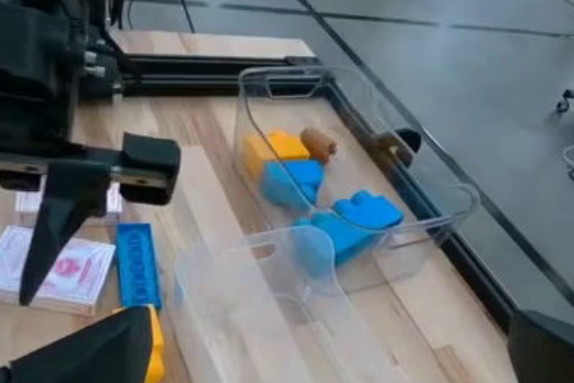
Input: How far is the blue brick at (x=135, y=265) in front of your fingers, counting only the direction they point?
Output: About 30.9 cm
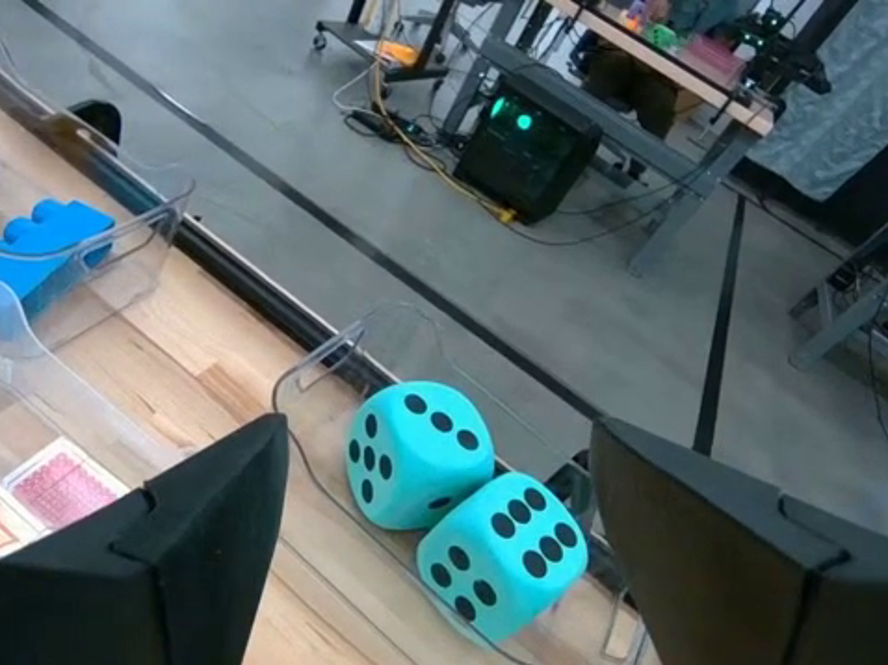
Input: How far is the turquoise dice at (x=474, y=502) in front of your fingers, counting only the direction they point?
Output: About 22.6 cm
